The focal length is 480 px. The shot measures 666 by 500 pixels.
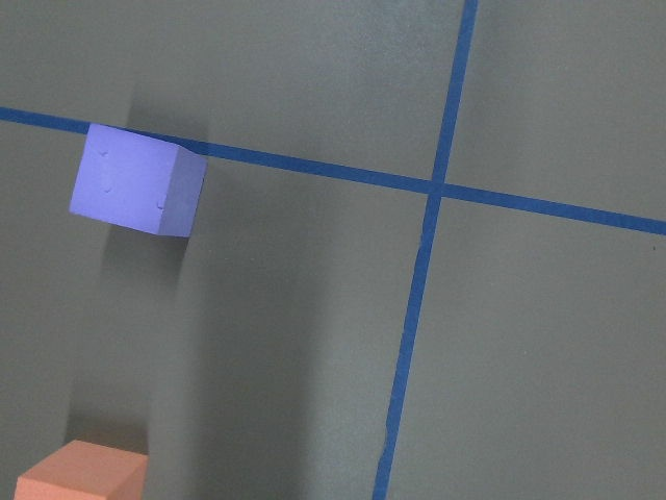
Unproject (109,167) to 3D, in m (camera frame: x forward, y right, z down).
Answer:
(0.308, -0.144, -0.052)

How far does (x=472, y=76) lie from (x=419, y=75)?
0.039m

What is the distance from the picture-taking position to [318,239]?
0.361 metres

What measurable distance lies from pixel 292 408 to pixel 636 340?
0.258 m

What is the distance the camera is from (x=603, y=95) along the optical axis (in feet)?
1.154

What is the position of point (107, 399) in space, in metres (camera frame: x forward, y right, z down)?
(0.367, -0.173, 0.116)

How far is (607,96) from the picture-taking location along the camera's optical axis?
35.2cm

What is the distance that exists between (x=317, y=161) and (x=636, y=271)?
247 mm

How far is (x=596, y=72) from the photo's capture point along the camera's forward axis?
0.352 m

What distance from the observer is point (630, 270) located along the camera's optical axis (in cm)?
35.0

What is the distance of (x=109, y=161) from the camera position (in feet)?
1.012

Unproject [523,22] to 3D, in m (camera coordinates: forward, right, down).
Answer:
(0.355, 0.141, -0.167)

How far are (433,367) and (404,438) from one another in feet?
0.187

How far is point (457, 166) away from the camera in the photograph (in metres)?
0.356

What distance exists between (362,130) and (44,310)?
0.281m

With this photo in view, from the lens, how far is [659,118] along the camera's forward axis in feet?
1.147

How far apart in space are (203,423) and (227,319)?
81 mm

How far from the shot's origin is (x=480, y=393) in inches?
13.97
